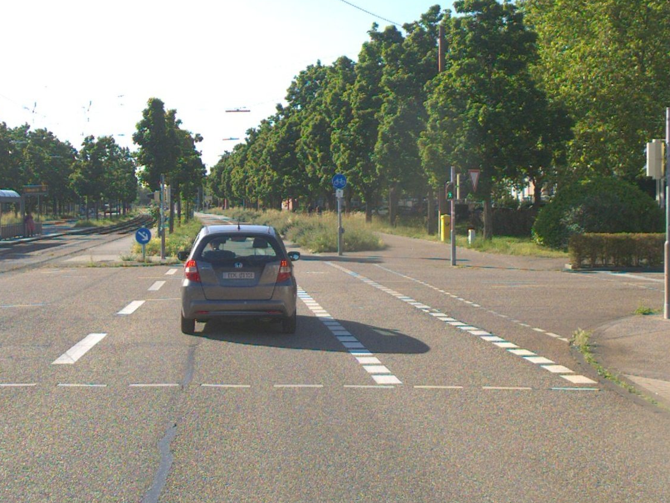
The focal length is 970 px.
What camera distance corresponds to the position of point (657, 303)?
19404 millimetres

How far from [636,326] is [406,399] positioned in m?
7.28

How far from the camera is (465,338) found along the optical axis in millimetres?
13833

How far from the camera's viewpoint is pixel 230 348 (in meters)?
12.4

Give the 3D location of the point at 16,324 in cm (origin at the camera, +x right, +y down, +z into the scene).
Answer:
(-505, 111, 1506)

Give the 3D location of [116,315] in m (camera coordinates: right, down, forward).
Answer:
(-3.78, 1.07, 16.60)

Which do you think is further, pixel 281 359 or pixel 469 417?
pixel 281 359

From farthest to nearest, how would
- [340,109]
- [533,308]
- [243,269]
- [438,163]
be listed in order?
[340,109], [438,163], [533,308], [243,269]

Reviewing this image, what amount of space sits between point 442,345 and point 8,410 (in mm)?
6345

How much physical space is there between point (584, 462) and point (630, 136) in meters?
46.7

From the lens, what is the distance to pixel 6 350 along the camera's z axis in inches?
479

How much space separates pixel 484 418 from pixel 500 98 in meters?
37.4

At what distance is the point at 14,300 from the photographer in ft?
66.6

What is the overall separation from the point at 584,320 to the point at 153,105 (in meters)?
30.6

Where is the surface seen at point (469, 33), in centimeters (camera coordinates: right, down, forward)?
(584, -902, 4224)

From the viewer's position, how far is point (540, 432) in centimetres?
778

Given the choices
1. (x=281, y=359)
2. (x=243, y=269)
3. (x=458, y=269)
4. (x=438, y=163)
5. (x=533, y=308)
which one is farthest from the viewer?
(x=438, y=163)

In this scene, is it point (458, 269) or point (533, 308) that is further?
point (458, 269)

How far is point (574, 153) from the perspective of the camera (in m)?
47.2

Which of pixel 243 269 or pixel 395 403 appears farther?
pixel 243 269

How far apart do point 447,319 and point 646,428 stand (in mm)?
8675

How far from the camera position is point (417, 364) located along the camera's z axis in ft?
36.7

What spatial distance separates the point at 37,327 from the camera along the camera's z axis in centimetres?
1456
